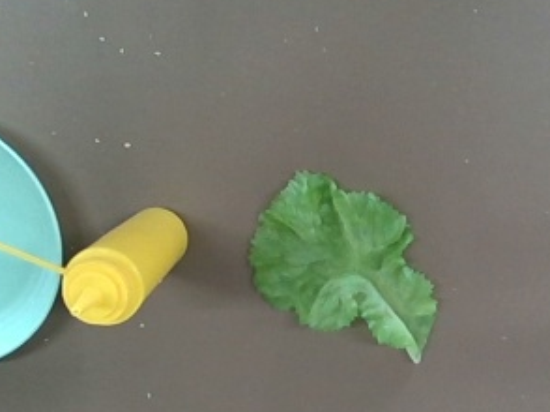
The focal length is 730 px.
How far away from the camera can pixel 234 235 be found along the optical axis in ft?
1.854

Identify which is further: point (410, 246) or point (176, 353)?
point (176, 353)

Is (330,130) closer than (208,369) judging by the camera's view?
Yes

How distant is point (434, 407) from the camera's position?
1.877 feet

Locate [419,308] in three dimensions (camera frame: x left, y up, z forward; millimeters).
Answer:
(-114, -80, 555)

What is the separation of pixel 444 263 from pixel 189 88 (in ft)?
0.760

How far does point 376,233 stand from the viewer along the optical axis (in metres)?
0.546

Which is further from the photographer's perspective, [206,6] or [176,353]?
[176,353]

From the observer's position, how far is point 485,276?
55.0 cm

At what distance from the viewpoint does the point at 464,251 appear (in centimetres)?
54.9

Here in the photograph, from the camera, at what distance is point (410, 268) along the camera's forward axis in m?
0.553

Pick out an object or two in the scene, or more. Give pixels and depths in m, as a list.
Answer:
- leaf (345,263): 0.551 m

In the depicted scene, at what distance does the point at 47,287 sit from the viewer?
0.572 metres

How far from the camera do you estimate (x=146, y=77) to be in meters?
0.551

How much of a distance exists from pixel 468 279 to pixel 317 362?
138 millimetres

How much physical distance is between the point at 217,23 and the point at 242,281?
19.3cm

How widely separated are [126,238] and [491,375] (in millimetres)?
306

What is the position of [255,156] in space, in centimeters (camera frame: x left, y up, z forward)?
(1.4, 3.6, 55.3)
